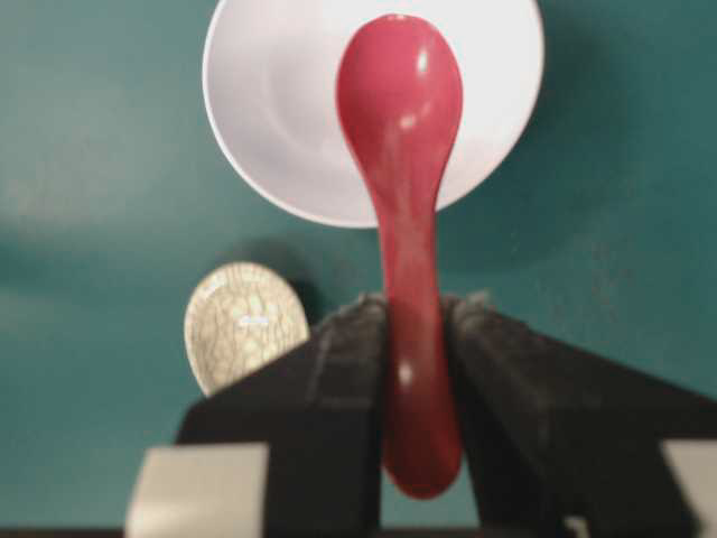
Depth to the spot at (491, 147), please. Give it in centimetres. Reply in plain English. The spot at (491, 147) sits about 32.1 centimetres away.
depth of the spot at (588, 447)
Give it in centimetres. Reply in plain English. The camera is 7.8 centimetres from the spot at (588, 447).
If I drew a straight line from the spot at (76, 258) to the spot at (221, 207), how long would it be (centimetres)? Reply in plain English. Roughly 8.8 centimetres.
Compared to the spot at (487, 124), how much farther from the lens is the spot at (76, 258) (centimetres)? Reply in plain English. 6.8 centimetres more distance.
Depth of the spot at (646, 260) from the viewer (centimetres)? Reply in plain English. Looks like 35.5 centimetres.
